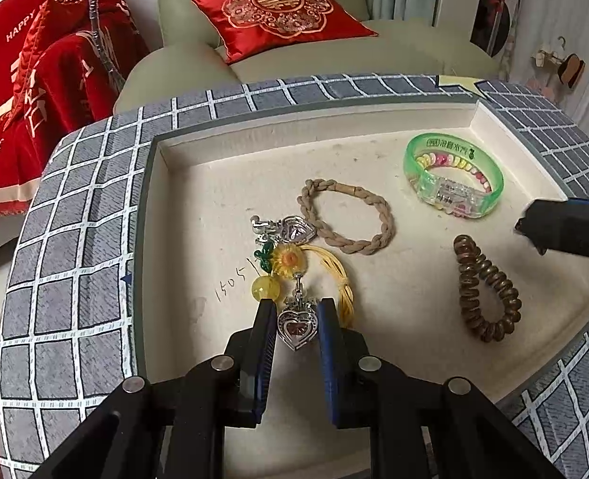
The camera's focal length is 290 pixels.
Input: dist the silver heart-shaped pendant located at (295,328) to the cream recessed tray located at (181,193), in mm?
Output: Roughly 121 millimeters in a straight line.
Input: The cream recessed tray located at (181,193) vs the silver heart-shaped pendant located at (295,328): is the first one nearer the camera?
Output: no
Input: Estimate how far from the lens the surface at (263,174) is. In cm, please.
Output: 19.7 centimeters from the camera.
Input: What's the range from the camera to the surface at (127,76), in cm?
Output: Around 81.3 centimeters.
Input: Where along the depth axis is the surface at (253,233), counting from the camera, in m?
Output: Looks like 0.167 meters.
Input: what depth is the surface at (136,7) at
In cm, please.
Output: About 87.6 centimeters from the camera.
